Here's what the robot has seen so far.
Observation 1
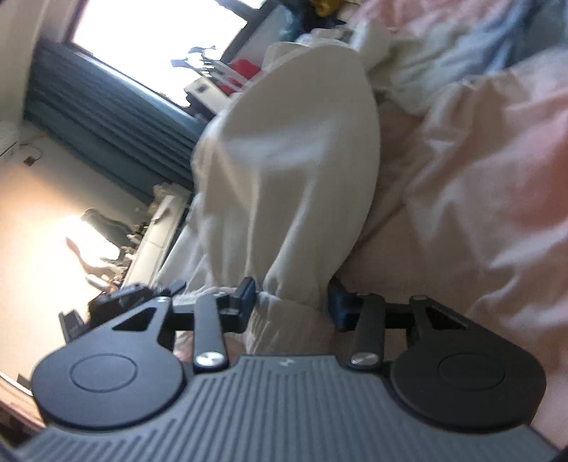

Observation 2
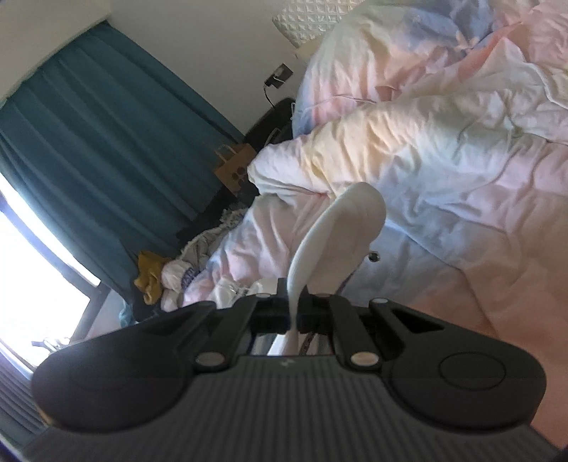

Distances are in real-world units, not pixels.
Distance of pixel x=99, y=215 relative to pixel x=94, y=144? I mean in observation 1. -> About 2.0 ft apart.
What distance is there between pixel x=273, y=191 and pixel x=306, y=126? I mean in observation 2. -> About 0.7 ft apart.
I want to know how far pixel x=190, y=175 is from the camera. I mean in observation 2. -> Roughly 5.3 ft.
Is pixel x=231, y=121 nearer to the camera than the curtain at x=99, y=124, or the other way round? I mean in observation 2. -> The closer one is the curtain at x=99, y=124.
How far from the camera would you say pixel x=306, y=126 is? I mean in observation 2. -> 2.2 ft or so.
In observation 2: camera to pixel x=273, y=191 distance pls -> I'd estimate 2.1 ft.
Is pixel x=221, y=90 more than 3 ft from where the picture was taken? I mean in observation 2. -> yes
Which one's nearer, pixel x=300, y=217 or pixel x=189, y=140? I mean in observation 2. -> pixel x=300, y=217
